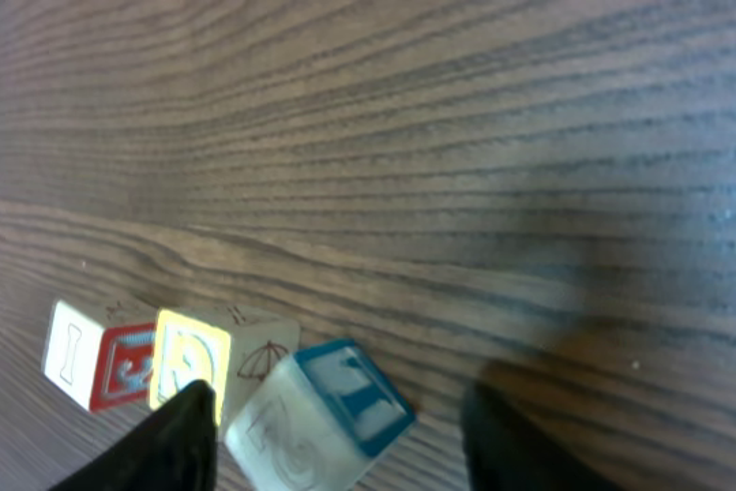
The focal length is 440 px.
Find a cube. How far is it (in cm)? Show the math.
Location: (101, 333)
Edge pixels: (92, 411), (103, 301)
Size in the image = sqrt((103 - 92)^2 + (411 - 301)^2) = 111 px
Real size: about 3.8 cm
Distance = focal length * real size / size in the image = 440 * 3.8 / 111 = 15.1 cm
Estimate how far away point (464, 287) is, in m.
0.113
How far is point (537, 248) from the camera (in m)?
0.105
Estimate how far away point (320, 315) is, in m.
0.135
